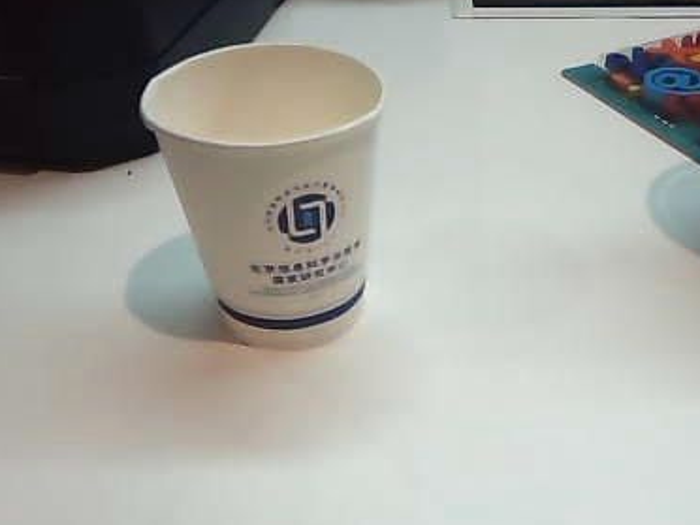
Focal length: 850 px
To centre the cup in the shot, which way should the camera pan, right or left?
Left.

If the robot turns its camera a little to the right, does the cup move toward the middle of the view?
No.

